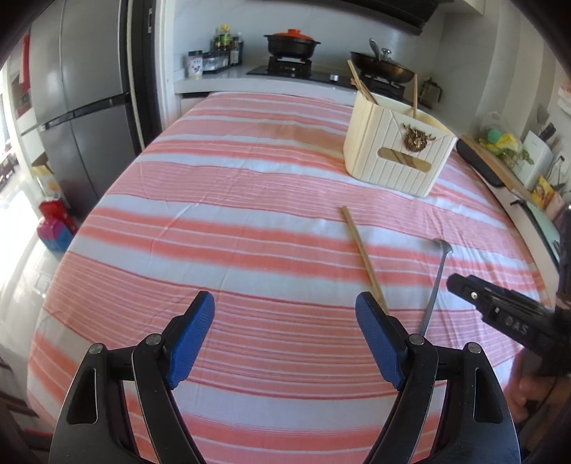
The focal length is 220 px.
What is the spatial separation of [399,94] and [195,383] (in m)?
1.14

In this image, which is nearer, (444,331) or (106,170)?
(444,331)

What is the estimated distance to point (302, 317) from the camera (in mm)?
176

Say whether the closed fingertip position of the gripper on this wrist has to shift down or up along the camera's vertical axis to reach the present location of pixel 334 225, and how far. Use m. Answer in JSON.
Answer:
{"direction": "up", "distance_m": 0.047}

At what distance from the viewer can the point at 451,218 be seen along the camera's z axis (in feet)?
0.98

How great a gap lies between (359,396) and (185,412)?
0.13 m

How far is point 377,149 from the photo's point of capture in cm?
28.0

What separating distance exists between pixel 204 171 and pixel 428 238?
13.09 inches

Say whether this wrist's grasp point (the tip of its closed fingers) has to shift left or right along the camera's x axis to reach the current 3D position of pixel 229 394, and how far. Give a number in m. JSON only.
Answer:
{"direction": "left", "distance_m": 0.039}

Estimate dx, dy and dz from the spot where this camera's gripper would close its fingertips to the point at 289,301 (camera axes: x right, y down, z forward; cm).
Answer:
(0.6, 2.2, 5.5)

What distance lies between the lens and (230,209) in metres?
0.25

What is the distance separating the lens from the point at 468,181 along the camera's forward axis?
42.3 centimetres

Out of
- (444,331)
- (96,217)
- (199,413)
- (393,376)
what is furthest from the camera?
(96,217)

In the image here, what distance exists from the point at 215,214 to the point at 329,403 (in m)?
0.22

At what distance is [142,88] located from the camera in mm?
512

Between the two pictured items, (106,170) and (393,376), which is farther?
(106,170)

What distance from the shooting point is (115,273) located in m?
0.17

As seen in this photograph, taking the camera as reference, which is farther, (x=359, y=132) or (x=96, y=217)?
(x=359, y=132)

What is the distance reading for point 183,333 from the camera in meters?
0.07

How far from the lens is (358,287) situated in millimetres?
201

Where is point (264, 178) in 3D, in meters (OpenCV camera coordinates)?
(-0.026, -0.079, 0.295)

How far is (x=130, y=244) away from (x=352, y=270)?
0.785ft

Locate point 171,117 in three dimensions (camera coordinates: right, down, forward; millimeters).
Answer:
(-406, -430, 645)

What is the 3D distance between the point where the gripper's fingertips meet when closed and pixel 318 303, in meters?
0.07

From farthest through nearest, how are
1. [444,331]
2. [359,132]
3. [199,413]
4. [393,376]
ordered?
[359,132], [444,331], [199,413], [393,376]

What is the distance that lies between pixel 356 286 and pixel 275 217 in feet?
0.38

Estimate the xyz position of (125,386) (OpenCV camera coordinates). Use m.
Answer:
(-0.126, 0.119, 0.110)
